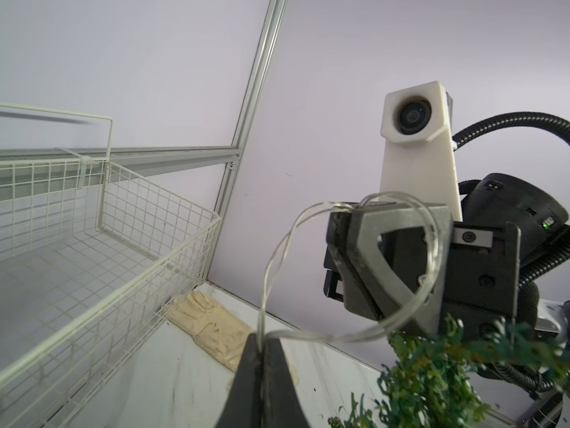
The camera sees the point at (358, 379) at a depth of 656 mm.
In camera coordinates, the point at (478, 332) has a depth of 125 mm.
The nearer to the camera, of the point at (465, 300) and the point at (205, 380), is the point at (465, 300).
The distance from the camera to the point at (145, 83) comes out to 295 mm.
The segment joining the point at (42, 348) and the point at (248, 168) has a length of 631 mm.
